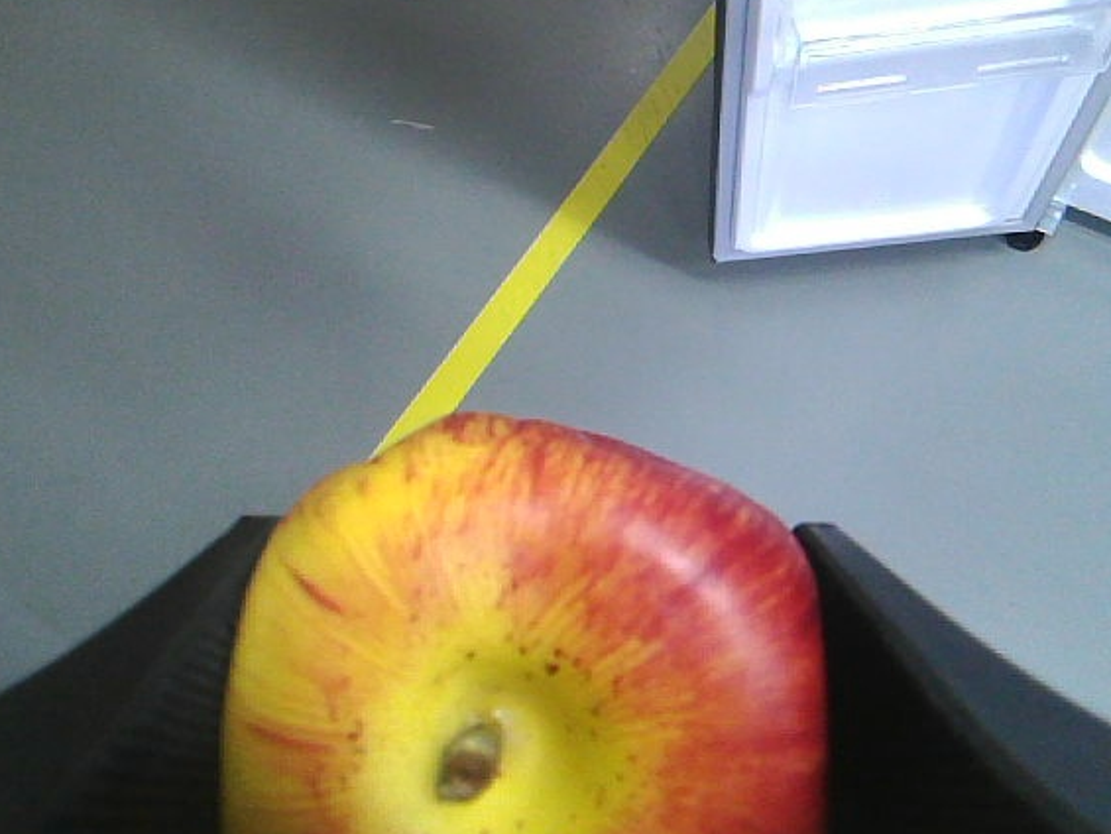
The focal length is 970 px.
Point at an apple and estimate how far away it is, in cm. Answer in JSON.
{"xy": [526, 636], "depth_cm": 9.7}
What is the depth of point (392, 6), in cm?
160.0
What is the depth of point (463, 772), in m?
0.095
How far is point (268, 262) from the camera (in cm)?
138.3
